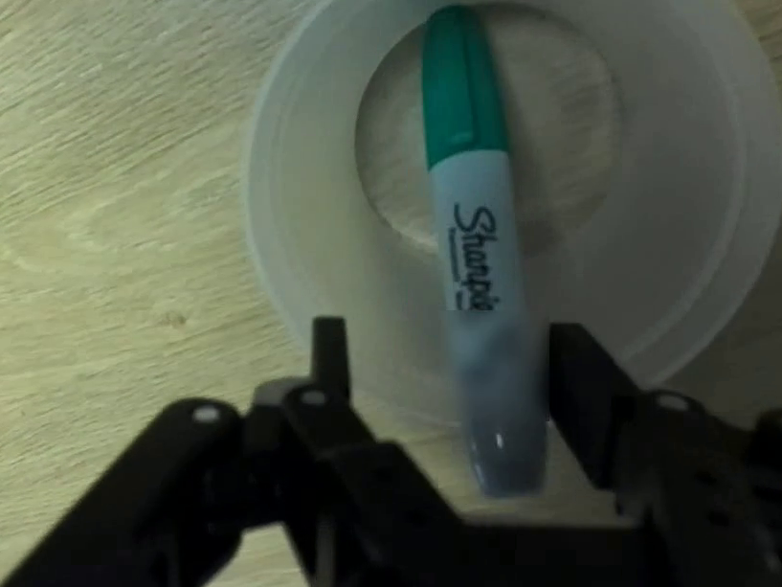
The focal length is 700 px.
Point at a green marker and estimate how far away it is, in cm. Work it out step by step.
Position in the image: (472, 200)
Endpoints: (448, 6), (518, 495)
Apparent size = √((518 - 448)² + (495 - 6)²) = 494 px
Physical size ≈ 13.7 cm
Distance = focal length · physical size / apparent size = 700 · 13.7 / 494 = 19.4 cm
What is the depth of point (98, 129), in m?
0.252
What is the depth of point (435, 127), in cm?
19.2
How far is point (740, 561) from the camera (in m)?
0.079
